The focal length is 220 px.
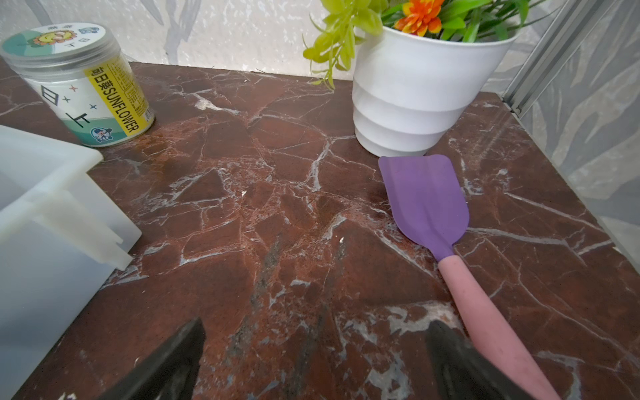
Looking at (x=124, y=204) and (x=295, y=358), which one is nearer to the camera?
(x=295, y=358)

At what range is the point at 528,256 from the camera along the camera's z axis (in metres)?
0.193

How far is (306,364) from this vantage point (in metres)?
0.140

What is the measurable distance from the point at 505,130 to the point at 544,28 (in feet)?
0.539

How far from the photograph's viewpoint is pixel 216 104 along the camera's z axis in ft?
1.012

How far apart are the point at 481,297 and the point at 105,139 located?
1.214 ft

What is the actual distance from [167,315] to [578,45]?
1.862 ft

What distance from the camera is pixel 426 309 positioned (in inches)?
6.42

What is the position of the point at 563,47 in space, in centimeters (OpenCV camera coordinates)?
(36.0, -20.5, 32.2)

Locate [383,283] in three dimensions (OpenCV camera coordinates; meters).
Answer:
(0.055, 0.059, 0.173)

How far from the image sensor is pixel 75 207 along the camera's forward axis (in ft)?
0.404

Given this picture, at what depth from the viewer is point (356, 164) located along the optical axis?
0.824ft

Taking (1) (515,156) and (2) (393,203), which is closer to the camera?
(2) (393,203)

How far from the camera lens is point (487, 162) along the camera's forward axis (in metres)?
0.264

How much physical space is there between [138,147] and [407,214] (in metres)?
0.291

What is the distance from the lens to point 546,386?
113 millimetres

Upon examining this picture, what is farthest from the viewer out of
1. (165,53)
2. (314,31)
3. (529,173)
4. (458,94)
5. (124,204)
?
(165,53)

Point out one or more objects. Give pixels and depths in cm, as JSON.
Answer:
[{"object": "purple spatula", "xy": [425, 197], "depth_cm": 20.6}]
